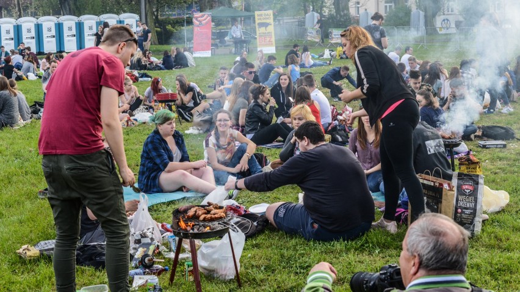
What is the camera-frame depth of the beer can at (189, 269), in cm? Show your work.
Edge pixels: (187, 261), (189, 281)
Physical size parallel to the image plane ≈ 17.4 cm
Size in the image = √((189 − 187)² + (281 − 261)²) = 20 px
Focal length ≈ 530 px
Depth = focal length × physical size / size in the image = 530 × 17.4 / 20 = 461.1 cm
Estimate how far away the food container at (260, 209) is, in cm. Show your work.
Edge pixels: (248, 210), (269, 204)
Physical size parallel to the image plane ≈ 25.9 cm
Size in the image = √((269 − 248)² + (210 − 204)²) = 22 px
Depth = focal length × physical size / size in the image = 530 × 25.9 / 22 = 624.0 cm
